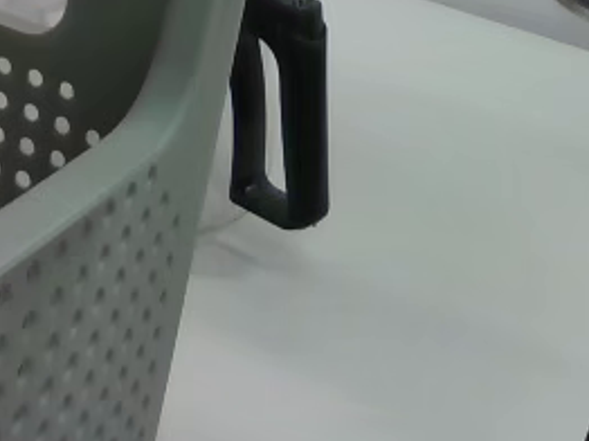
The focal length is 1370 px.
Input: Please give distance of the surface at (270, 401) from the surface at (284, 291). Report lengths in millimeters. Format: JSON
Output: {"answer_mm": 77}
Input: Please give distance of the surface at (538, 86) from the surface at (396, 129). Report lengths in millimeters. Format: JSON
Output: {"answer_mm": 142}
Input: Please give distance of the surface at (100, 52) from the surface at (124, 397). Report lengths in millimeters. Format: JSON
Output: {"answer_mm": 98}
Input: Which is more close to camera, the surface at (100, 52) or the surface at (266, 399)? Format: JSON
Output: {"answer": "surface at (100, 52)"}
Input: Which is at less depth: the surface at (284, 291) or the surface at (538, 86)? Format: JSON
Output: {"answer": "surface at (284, 291)"}
Input: How far into the scene is the surface at (270, 401), counting from the camera? Report lengths in millimeters. Format: JSON
Output: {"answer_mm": 479}
Input: Depth-wise, which is further back, the surface at (124, 397) or the surface at (396, 129)? Format: JSON
Output: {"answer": "surface at (396, 129)"}
